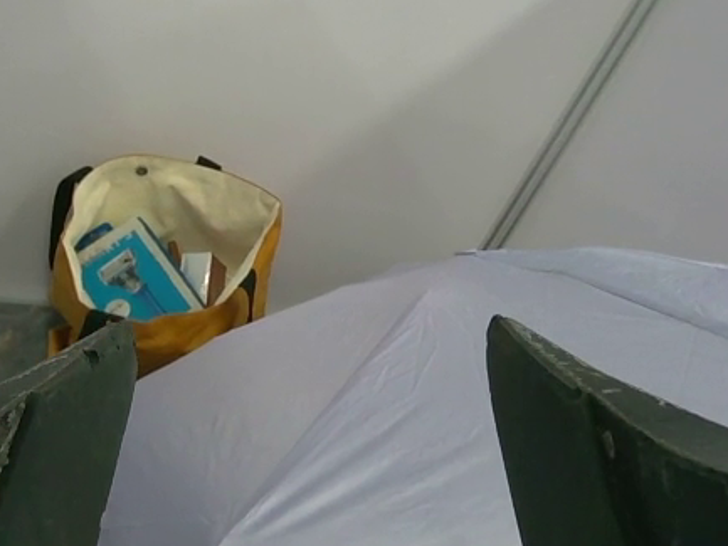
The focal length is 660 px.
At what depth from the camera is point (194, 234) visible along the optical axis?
0.849 m

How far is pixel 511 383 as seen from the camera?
0.434ft

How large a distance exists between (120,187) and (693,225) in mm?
796

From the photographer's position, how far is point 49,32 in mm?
707

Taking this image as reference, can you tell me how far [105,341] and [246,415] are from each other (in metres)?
0.307

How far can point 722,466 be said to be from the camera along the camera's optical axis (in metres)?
0.070

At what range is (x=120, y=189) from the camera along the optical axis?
807mm

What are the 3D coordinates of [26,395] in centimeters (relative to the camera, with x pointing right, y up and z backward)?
(-5.1, -1.8, -9.6)

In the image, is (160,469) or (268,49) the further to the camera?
(268,49)

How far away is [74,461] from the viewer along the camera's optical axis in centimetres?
11.0

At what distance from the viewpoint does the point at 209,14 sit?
0.776 m

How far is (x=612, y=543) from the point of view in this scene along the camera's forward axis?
0.296ft

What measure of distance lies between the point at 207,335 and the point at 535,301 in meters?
0.343

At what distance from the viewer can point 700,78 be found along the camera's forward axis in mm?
978

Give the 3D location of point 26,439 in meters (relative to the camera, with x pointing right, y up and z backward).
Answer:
(-0.048, -0.024, -0.091)

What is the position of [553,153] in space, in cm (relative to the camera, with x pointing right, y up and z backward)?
(32.7, 20.7, -115.8)

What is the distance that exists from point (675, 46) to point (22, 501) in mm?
1122

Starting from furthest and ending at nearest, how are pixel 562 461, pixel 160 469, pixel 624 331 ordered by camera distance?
pixel 624 331 > pixel 160 469 > pixel 562 461

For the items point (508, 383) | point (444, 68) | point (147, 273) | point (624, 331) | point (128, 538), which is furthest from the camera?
point (444, 68)

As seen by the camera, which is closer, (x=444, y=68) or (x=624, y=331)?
(x=624, y=331)

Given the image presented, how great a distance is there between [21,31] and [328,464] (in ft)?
2.035

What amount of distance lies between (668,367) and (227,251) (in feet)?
1.865
